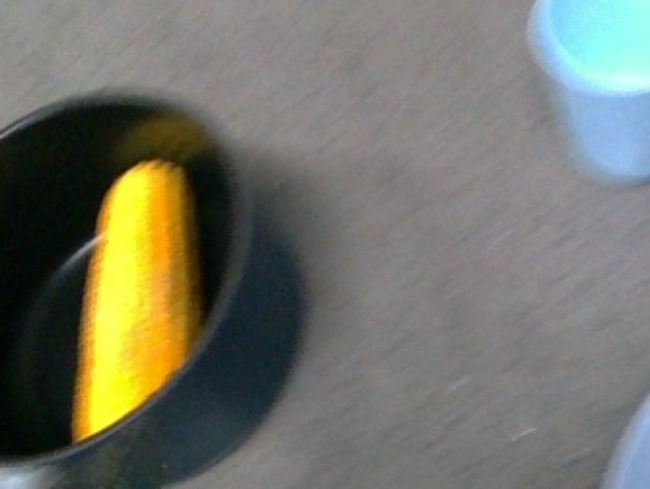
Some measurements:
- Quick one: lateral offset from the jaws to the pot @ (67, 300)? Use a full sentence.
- Lining my fingers up with the pot @ (67, 300) takes a sideways move of 7.2 inches to the left.
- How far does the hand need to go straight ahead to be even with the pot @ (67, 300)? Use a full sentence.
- Ignoring sideways offset, the pot @ (67, 300) is ahead of the fingertips along the approach axis by 10.4 inches.
